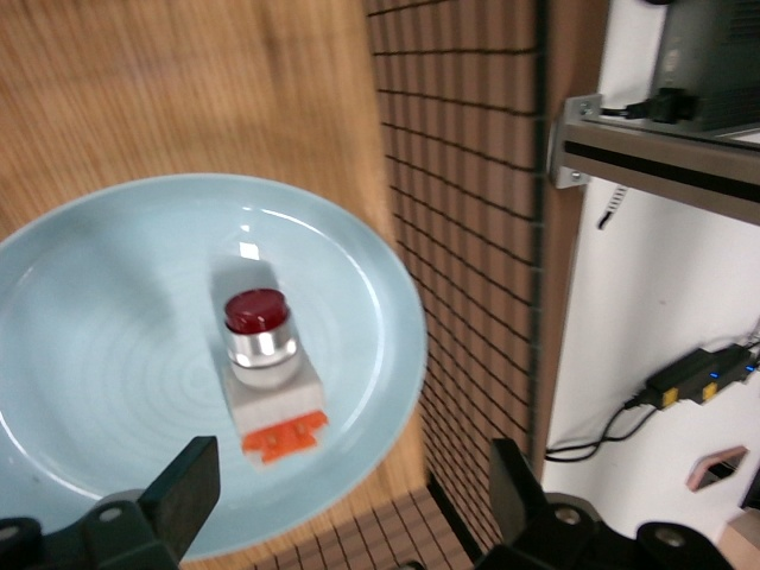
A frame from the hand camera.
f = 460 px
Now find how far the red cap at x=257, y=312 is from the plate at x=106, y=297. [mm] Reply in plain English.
Measured in 3D, the distance from the plate to the red cap is 54 mm.
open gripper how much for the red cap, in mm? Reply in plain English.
The estimated width of the red cap is 24 mm.
